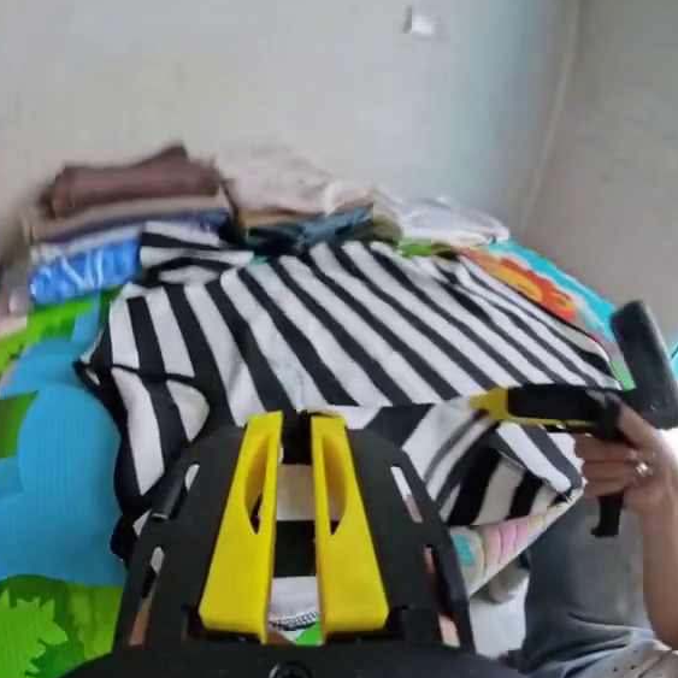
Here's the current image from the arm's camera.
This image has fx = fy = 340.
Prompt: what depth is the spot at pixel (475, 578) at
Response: 29.3 centimetres

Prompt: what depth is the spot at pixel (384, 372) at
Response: 43.9 centimetres

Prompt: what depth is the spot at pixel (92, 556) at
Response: 19.7 centimetres

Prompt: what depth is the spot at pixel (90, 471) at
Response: 26.4 centimetres

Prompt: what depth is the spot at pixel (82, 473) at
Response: 25.8 centimetres

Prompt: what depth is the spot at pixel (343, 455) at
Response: 9.5 centimetres

